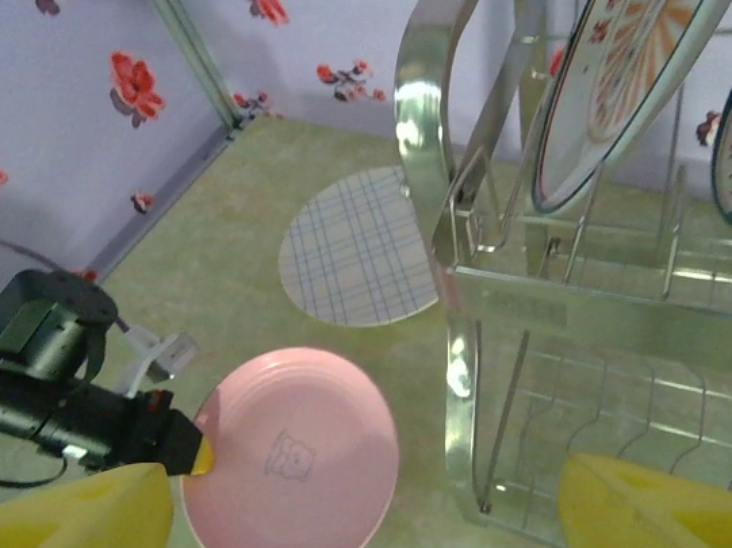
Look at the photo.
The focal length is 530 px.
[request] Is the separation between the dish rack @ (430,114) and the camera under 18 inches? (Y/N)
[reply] Y
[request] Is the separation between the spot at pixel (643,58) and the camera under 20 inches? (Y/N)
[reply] Y
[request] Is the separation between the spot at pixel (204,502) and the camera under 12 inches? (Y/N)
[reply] N
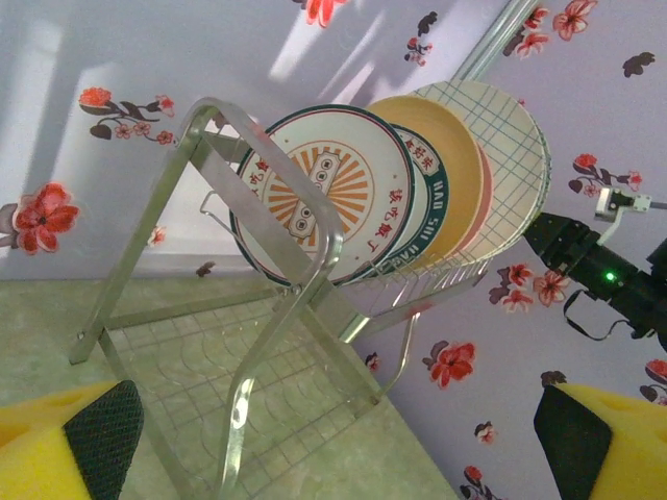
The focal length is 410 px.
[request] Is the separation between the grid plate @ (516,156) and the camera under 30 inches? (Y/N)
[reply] Y
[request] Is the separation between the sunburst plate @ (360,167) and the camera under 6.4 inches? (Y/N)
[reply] N
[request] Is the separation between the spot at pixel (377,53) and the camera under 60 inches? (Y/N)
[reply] Y
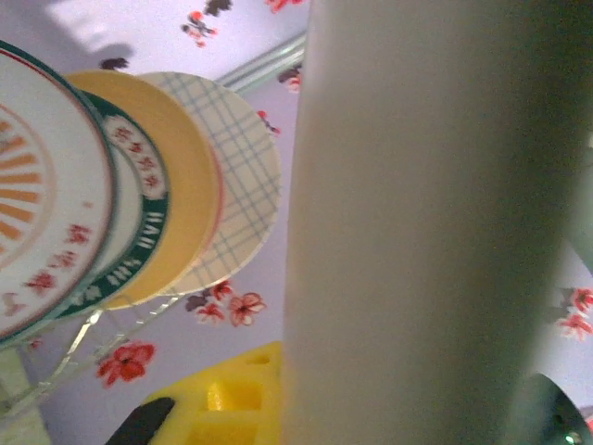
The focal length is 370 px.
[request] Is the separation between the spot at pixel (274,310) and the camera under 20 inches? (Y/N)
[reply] N
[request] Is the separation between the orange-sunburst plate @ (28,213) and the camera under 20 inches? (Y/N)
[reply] Y
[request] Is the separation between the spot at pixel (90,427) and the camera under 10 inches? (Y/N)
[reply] N
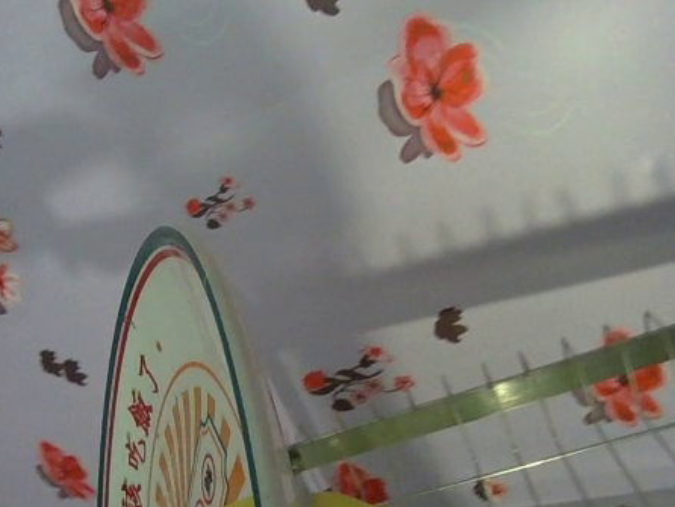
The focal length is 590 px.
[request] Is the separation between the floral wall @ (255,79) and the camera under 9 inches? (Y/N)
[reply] N
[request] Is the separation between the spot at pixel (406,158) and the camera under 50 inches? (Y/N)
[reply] Y
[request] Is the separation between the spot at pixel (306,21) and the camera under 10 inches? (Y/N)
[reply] N
